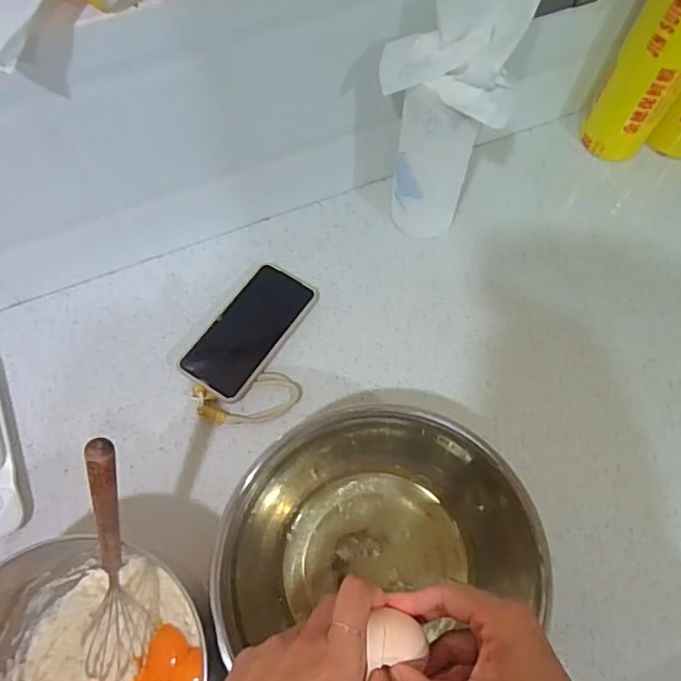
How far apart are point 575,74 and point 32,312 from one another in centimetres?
72.2

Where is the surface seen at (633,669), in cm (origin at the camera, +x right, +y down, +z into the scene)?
(28.5, 32.0, 51.0)

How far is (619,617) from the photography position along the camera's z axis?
52.8cm

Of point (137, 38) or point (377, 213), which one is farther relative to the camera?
point (377, 213)

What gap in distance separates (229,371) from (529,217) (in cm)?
42.5

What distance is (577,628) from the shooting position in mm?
525

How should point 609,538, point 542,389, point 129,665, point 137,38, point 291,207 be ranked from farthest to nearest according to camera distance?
point 291,207
point 542,389
point 609,538
point 129,665
point 137,38

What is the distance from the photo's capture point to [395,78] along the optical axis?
1.620 ft

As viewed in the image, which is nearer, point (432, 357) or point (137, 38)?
point (137, 38)

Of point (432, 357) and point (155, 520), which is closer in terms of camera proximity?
point (155, 520)

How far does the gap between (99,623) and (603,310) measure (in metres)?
0.63

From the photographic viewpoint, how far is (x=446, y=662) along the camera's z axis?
31.3 cm

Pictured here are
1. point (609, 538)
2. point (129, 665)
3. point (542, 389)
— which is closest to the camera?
point (129, 665)

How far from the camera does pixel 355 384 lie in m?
0.62

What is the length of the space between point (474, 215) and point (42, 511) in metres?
0.60

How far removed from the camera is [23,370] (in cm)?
63.2

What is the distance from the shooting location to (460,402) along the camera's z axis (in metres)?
0.61

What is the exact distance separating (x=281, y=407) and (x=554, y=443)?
0.31 m

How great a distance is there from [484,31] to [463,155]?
11.9 cm

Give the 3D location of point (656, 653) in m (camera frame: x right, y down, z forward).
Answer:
(0.311, 0.308, 0.515)

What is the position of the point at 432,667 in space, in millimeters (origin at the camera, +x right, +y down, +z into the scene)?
(54, 192, 313)

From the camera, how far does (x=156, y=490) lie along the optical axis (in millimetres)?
581

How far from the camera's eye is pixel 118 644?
48.7 centimetres
